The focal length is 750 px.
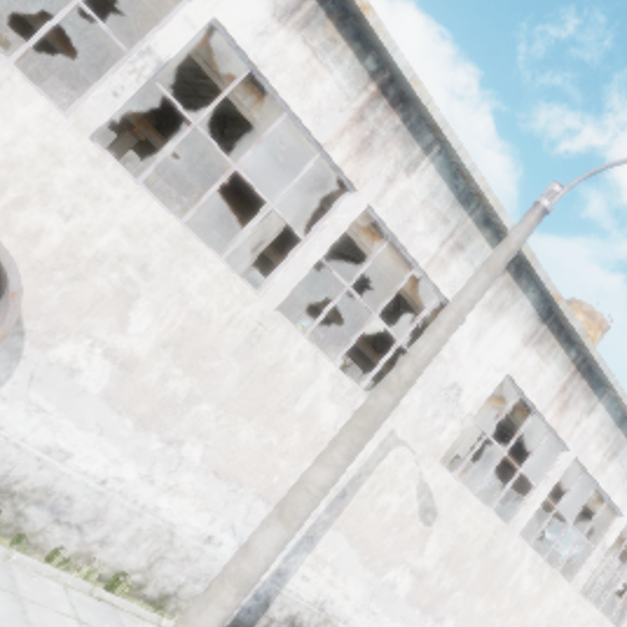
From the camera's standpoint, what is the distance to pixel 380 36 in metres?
12.7

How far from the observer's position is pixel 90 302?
1226 centimetres

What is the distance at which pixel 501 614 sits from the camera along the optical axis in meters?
19.4

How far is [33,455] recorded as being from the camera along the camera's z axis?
12534 mm

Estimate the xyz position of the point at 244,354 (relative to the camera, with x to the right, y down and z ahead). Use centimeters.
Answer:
(-107, 74, 1370)

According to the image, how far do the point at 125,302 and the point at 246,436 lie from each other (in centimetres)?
340

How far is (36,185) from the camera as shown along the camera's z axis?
11.5 metres

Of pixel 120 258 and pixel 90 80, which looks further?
pixel 90 80

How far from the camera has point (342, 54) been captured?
12971 millimetres

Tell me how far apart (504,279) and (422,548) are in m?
6.56

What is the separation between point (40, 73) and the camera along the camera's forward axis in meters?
33.6

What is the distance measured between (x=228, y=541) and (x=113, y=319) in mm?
4963

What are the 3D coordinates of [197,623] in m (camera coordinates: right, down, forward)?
(-1.26, 3.68, 9.22)

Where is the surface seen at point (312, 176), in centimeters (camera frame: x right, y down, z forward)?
(14, -295, 1658)

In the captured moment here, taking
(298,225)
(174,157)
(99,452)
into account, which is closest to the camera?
(99,452)

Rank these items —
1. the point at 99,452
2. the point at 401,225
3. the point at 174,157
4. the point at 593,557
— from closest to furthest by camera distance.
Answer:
the point at 99,452 < the point at 401,225 < the point at 593,557 < the point at 174,157

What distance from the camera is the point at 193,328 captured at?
1313cm

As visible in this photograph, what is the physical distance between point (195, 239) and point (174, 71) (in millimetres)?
14069

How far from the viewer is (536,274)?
52.6ft

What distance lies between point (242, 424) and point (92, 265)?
154 inches

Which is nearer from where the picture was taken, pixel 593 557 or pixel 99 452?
pixel 99 452

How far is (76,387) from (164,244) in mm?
2595

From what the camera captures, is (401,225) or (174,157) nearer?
(401,225)
